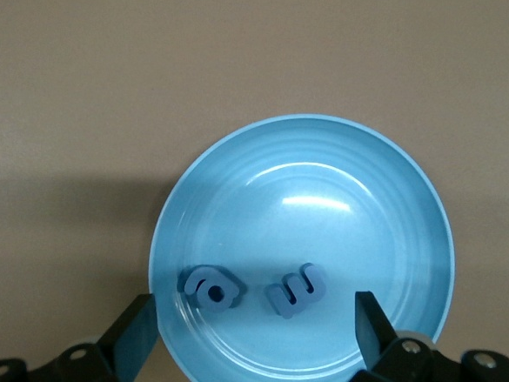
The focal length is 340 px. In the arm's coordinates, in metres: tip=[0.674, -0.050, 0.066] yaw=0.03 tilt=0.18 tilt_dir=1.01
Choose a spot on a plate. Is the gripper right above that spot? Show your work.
Plate: pixel (364, 225)
Spot straight below the gripper: (252, 265)
Gap right in the picture: about 0.079 m
Gap up in the picture: about 0.025 m
Picture right, in the arm's axes = (cos(yaw), sin(yaw)) = (cos(0.03), sin(0.03)) = (1.000, 0.030)
Picture up, in the arm's axes = (-sin(yaw), cos(yaw)) = (-0.030, 1.000)
Move = gap right * picture right + gap up * picture up = 0.079 * (1.000, 0.030) + 0.025 * (-0.030, 1.000) = (0.078, 0.027) m
Target = tip + move = (0.674, -0.050) + (0.078, 0.027) = (0.752, -0.023) m
Distance to move = sqrt(0.078^2 + 0.027^2) = 0.083 m
Lined up (within 0.02 m)? 0.083 >= 0.02, so no
